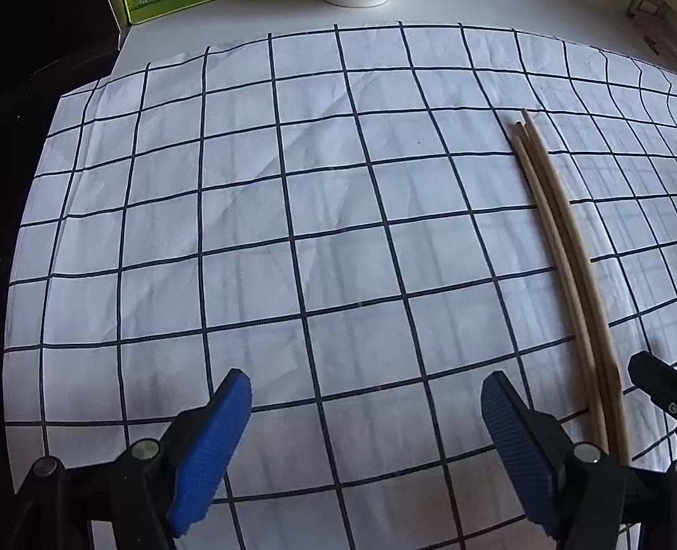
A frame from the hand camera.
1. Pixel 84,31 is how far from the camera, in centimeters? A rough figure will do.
24 cm.
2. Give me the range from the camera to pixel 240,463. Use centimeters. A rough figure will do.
15 cm.
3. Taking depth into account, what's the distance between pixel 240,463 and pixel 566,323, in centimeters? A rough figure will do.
17 cm.
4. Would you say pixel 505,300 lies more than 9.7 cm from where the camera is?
Yes.
